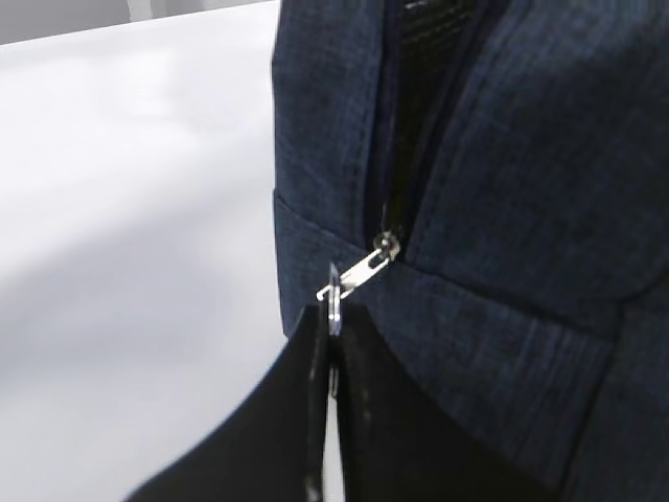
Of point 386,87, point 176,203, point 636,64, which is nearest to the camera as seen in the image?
point 636,64

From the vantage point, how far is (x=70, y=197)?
335 millimetres

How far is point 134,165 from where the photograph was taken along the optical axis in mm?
366

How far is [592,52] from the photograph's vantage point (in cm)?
8.3

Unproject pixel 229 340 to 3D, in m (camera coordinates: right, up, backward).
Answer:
(-0.049, -0.050, -0.237)

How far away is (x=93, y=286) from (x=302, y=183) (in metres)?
0.175

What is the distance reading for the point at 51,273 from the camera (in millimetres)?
277

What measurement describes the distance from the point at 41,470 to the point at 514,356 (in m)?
0.178

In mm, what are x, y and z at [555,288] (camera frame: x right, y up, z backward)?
(48, -12, -112)

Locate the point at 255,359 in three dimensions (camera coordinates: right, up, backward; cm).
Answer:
(-3.6, -5.7, -22.8)

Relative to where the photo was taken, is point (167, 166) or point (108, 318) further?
point (167, 166)

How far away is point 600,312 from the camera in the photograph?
0.370ft

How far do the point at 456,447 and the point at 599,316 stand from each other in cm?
6.4

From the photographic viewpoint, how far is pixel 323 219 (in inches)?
5.75

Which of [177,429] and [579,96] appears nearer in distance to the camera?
[579,96]

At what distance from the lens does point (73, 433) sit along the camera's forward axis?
20.3 cm

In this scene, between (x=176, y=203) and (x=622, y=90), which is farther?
(x=176, y=203)

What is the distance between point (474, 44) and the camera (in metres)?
0.097

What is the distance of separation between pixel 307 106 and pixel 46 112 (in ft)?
1.319

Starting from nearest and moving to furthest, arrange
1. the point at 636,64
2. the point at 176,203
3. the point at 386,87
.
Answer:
the point at 636,64 → the point at 386,87 → the point at 176,203

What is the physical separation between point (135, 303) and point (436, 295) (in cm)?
17.9

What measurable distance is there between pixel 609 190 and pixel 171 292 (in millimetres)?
219

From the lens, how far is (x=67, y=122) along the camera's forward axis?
1.396ft
